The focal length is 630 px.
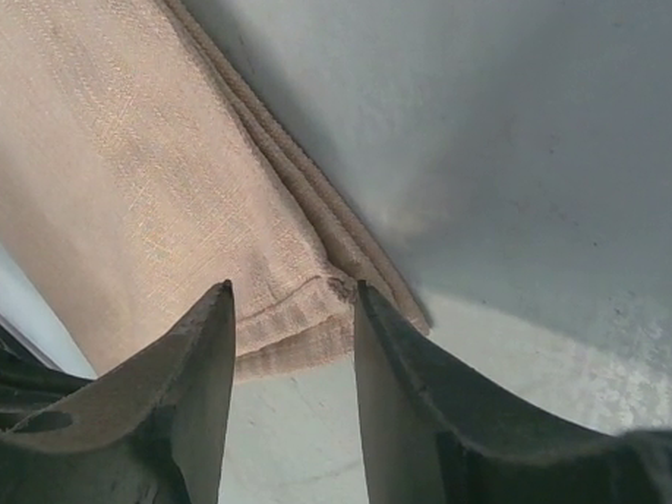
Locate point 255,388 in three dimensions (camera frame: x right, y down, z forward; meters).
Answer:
(-0.033, 0.055, 0.256)

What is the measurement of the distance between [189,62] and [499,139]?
0.077m

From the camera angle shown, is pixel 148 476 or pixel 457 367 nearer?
pixel 148 476

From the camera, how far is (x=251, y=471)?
1.084ft

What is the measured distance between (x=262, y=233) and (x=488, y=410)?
103 mm

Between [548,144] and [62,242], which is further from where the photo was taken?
[62,242]

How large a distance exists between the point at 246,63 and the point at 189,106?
0.027 metres

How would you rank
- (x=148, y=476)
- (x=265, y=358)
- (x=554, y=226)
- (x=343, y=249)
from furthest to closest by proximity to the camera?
(x=265, y=358) → (x=343, y=249) → (x=554, y=226) → (x=148, y=476)

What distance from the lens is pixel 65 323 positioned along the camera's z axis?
1.265 ft

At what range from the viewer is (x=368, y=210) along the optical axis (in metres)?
0.142

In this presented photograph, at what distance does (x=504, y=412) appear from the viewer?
0.258ft

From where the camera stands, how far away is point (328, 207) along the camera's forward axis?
148mm

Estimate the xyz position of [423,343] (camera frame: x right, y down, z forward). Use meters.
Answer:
(0.014, 0.015, 0.107)

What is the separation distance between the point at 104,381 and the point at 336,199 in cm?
7.2

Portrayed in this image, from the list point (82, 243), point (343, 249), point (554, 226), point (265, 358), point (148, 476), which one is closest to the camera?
point (148, 476)

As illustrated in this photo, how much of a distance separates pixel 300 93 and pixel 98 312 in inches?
9.64

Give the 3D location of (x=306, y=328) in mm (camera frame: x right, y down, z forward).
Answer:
(-9, 22, 184)

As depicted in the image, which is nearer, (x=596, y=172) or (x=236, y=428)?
(x=596, y=172)

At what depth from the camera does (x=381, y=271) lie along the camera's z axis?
0.150m

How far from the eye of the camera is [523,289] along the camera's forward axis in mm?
125

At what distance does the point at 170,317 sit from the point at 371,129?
0.160 m

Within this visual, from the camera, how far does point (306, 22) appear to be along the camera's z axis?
120 millimetres

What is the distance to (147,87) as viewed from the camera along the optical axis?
0.552ft
